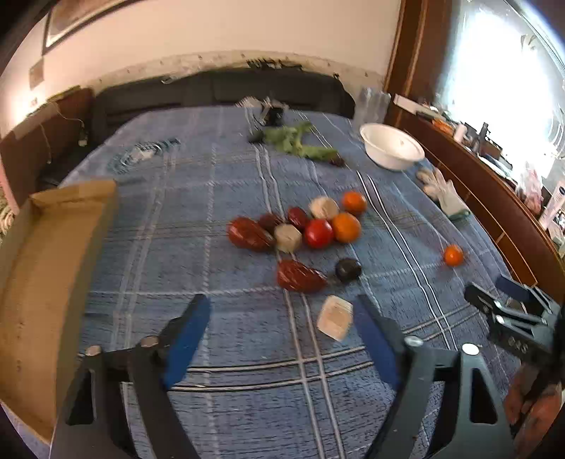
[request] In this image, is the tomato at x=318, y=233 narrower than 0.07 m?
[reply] yes
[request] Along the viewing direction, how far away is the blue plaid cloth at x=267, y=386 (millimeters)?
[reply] about 129 mm
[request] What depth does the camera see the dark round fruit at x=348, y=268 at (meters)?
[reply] about 0.195 m
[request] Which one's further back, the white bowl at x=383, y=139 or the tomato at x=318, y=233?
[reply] the white bowl
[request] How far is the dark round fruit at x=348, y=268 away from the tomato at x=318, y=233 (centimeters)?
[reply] about 4.6 cm
